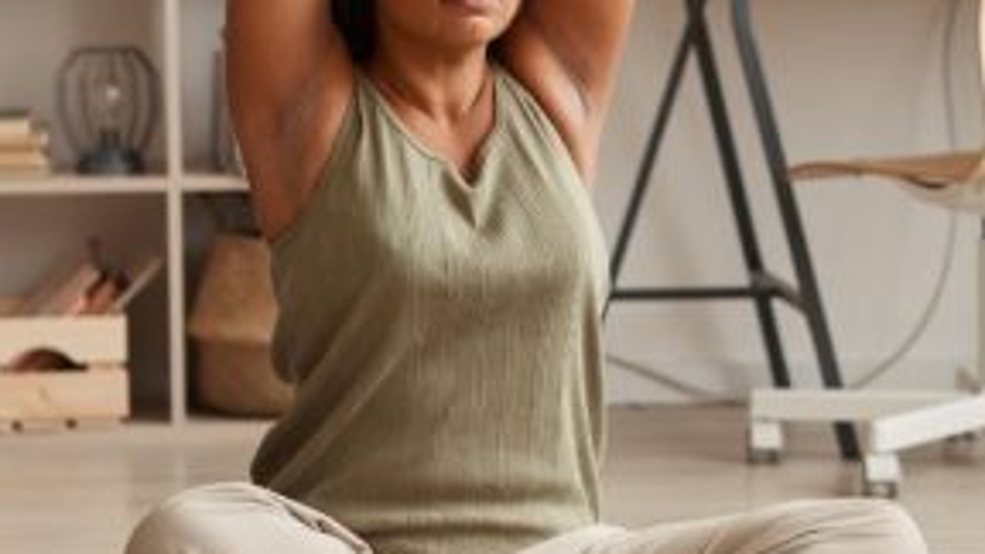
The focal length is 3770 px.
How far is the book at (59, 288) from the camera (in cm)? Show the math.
Endpoints: (26, 312), (99, 259)
Physical span ≈ 13.6 cm
Span in pixels = sqrt((99 - 26)^2 + (312 - 259)^2) = 90 px
Distance from the camera = focal length * physical span / span in pixels = 3770 * 13.6 / 90 = 569.7 cm
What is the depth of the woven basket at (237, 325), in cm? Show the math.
Endpoints: (224, 232), (242, 418)
Physical span ≈ 27.8 cm
Span in pixels = sqrt((242 - 224)^2 + (418 - 232)^2) = 187 px
Distance from the camera = focal length * physical span / span in pixels = 3770 * 27.8 / 187 = 560.5 cm
